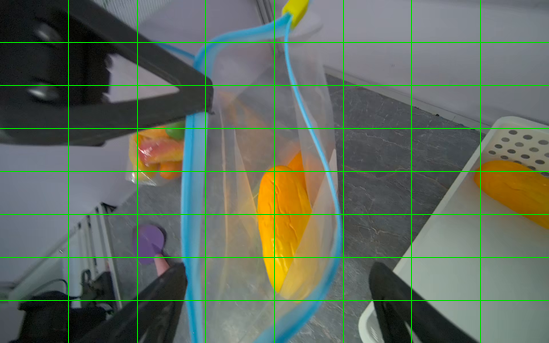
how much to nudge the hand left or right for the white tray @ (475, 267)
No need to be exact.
Right 27 cm
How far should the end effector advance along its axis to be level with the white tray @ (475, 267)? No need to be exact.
11 cm
